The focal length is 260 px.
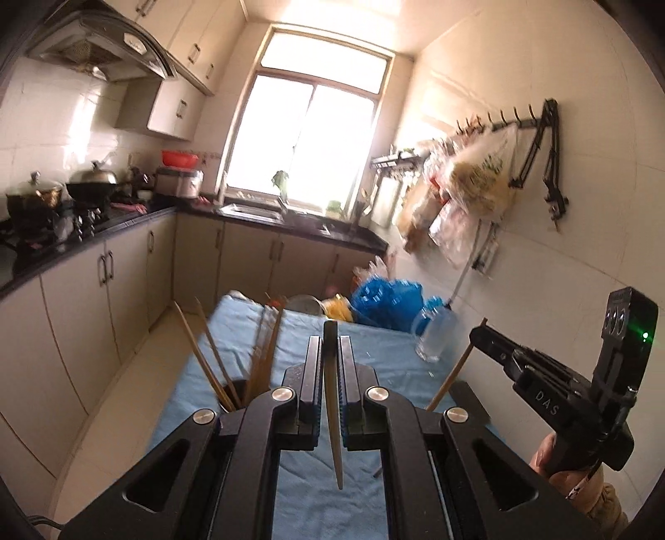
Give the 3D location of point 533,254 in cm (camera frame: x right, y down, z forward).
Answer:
(59.5, -7.1, 57.4)

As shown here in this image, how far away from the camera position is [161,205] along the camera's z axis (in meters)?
1.270

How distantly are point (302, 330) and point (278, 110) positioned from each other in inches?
78.31

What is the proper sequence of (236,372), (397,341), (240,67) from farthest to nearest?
(240,67) > (397,341) > (236,372)

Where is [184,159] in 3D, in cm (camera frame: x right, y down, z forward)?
(-110.0, -89.5, 154.8)

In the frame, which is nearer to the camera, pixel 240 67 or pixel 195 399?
pixel 195 399

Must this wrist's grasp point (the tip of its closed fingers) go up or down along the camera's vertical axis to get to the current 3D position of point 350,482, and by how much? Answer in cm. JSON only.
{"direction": "down", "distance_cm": 27.6}

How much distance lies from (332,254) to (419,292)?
821mm

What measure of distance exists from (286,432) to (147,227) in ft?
4.656

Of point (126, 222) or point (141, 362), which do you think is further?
point (141, 362)

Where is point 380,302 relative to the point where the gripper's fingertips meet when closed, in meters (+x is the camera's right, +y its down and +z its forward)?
(0.203, 0.064, 0.877)

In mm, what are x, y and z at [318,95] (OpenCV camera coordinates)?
(-105, -1585, 1805)

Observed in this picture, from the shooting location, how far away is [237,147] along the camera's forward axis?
1.903 metres

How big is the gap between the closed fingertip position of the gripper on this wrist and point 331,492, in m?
0.311

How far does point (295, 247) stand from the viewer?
1.616 metres

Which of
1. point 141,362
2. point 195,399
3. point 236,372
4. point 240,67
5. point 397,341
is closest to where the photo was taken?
point 195,399

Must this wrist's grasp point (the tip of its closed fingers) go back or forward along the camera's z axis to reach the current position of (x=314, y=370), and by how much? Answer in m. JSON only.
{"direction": "back", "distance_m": 0.037}

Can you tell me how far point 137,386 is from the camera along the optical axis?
941 mm

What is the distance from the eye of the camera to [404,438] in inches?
2.29

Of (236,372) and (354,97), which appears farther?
(354,97)

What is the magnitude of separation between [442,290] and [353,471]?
85.5cm

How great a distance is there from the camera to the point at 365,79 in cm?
179.0

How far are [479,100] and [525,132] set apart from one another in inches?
15.44

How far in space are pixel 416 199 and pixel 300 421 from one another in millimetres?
1321

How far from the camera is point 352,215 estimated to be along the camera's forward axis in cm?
209.7

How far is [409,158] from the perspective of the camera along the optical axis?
132.4 centimetres

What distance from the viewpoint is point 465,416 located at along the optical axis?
0.203 feet
